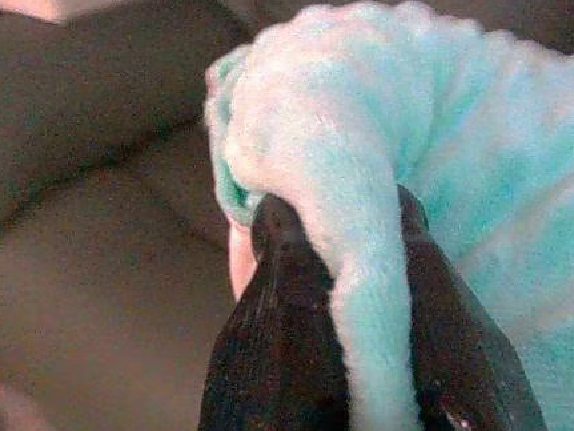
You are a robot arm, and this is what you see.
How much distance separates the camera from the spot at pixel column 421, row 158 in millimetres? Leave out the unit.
113
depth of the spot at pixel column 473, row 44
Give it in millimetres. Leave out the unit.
126
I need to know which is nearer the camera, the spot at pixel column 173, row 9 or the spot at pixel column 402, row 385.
spot at pixel column 402, row 385
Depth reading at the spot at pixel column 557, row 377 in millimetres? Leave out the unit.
80
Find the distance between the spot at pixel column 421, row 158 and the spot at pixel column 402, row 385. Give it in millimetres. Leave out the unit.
64
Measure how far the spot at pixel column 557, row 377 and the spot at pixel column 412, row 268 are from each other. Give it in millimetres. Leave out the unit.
32
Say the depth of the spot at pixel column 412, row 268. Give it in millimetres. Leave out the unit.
68
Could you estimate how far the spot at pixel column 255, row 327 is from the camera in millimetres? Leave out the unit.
65
